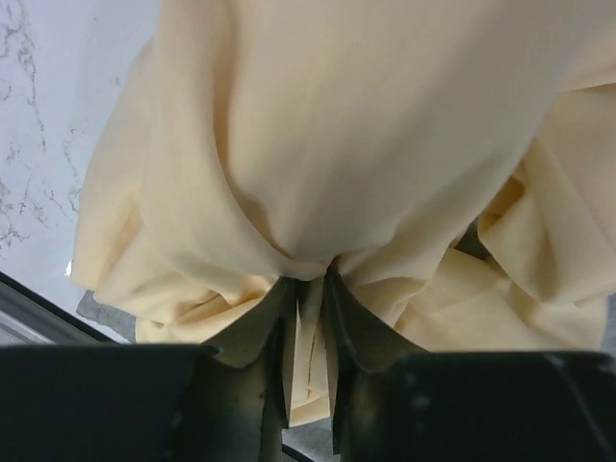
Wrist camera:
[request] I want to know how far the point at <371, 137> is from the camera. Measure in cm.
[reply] ~11.2 cm
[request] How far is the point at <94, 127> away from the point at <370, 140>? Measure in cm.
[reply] ~15.2 cm
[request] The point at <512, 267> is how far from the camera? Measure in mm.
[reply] ~132 mm
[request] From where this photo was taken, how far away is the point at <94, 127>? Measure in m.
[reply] ~0.190 m
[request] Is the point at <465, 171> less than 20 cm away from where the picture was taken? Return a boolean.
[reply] True
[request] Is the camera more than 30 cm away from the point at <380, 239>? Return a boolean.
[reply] False
